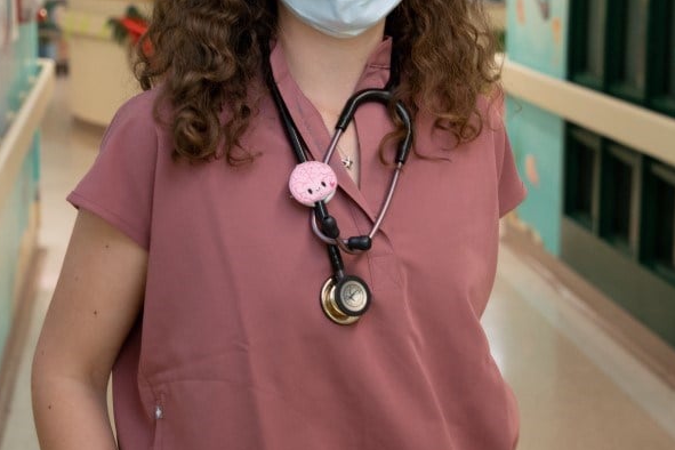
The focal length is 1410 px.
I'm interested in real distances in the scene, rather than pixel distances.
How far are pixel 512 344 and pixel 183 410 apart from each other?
13.9 feet

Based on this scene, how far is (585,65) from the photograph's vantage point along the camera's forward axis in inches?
258

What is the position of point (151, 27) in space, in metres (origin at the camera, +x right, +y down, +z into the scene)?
(-0.24, -0.25, 1.78)

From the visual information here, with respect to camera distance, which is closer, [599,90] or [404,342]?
[404,342]

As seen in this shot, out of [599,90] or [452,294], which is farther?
[599,90]

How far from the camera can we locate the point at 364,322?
1566 mm

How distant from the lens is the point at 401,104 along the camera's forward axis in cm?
169

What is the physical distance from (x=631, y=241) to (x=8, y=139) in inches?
109

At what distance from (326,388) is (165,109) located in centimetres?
36

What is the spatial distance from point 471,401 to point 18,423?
3.48 m

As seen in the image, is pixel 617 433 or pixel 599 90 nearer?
pixel 617 433

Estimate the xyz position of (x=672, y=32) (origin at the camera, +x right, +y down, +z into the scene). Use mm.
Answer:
(1303, -750, 5524)

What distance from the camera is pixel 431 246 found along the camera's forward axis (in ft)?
5.36

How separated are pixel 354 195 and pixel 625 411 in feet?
11.6

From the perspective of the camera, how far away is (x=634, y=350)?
5653 mm

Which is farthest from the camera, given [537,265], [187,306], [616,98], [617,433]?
[537,265]

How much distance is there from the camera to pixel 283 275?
1552mm

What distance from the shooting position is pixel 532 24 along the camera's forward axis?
716cm

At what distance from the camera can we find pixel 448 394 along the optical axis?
165 centimetres

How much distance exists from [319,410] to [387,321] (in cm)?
12

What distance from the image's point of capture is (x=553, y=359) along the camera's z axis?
5530 mm

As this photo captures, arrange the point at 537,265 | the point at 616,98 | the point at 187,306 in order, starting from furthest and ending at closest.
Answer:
1. the point at 537,265
2. the point at 616,98
3. the point at 187,306

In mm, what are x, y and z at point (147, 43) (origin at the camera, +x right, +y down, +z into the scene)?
(-244, -233, 1815)
